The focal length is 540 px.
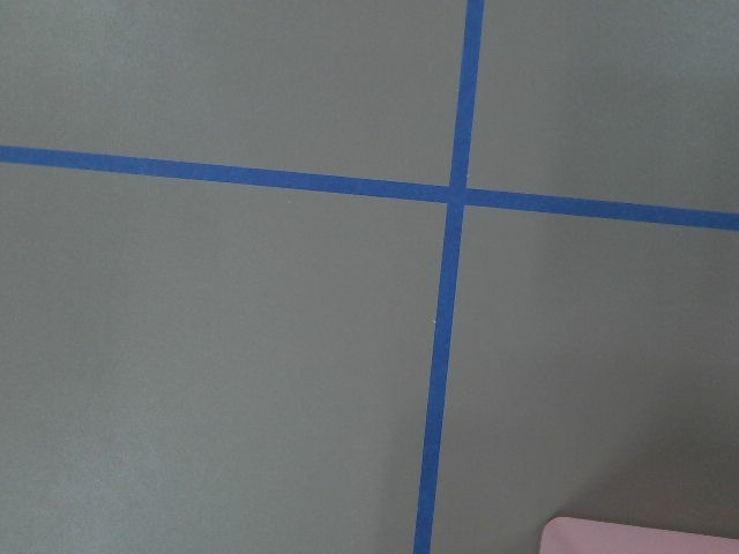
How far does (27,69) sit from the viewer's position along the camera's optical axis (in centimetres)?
32.2

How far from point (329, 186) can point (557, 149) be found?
0.136 meters

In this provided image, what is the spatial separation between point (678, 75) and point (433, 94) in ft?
0.470

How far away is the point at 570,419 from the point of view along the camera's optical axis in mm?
319

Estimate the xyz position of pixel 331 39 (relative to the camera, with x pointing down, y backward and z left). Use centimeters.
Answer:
(-14.2, -31.7, 2.3)

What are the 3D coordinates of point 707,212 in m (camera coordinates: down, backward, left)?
(-0.039, -0.314, -0.198)

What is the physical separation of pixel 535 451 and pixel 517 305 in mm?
88

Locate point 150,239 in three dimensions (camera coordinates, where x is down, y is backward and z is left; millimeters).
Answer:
(-24, -323, 132)

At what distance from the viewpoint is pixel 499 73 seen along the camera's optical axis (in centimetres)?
31.6

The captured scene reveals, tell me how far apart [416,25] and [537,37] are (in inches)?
2.81

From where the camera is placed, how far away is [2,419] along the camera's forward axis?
12.91 inches

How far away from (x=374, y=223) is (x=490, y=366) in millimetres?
110

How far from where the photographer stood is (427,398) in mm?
321

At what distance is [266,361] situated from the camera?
12.72 inches

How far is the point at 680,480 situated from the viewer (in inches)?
12.53

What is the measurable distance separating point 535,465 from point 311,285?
172 millimetres

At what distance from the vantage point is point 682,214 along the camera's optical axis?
1.032 feet

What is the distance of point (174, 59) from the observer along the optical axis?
0.320 m
